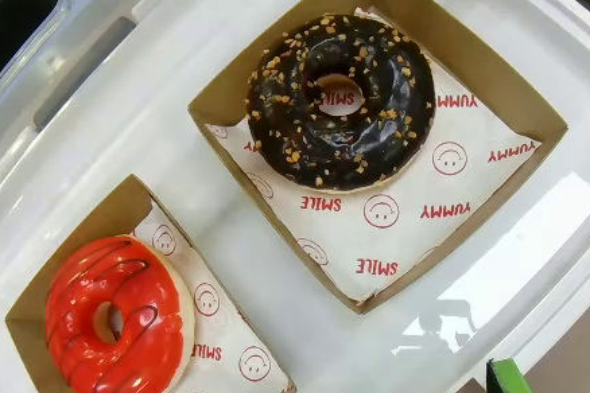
Q1. How wide is the chocolate donut located at (323, 151), for grasping purposes?
Options: 1.9 inches | 3.5 inches
A1. 3.5 inches

Q2. What's the spatial distance between the white tray located at (527, 273) and the red-glazed donut located at (120, 374)?
Options: 5.4 inches | 8.2 inches
A2. 8.2 inches

